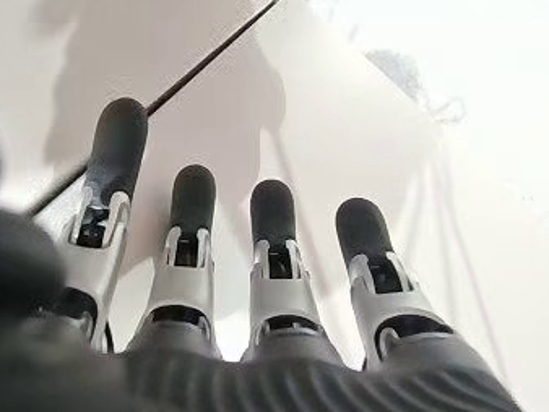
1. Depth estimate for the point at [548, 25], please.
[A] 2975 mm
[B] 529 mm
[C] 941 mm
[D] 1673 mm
B
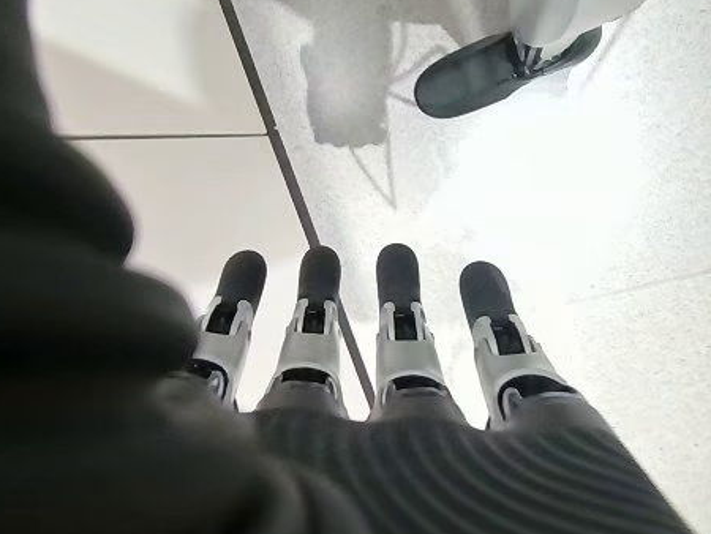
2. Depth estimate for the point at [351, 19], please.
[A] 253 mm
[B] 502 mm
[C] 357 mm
B
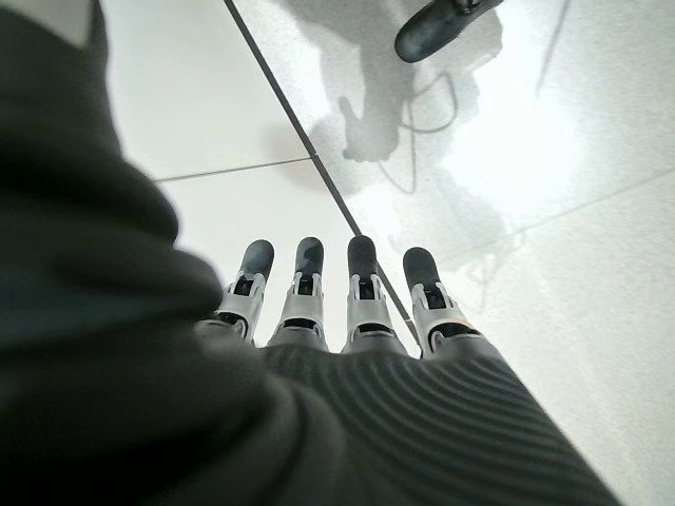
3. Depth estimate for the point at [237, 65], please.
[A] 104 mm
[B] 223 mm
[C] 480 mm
C
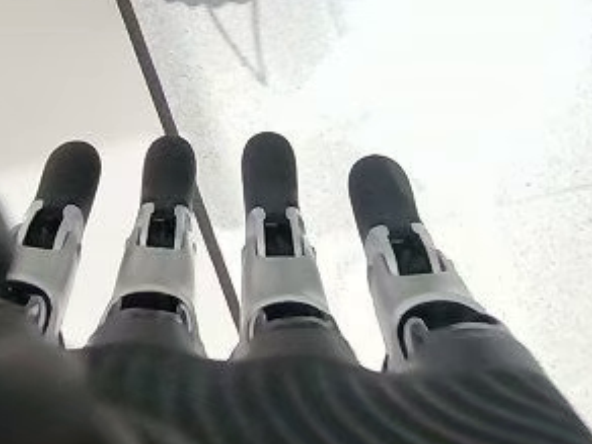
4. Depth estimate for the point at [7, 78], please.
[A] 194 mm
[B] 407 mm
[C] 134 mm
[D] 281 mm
D
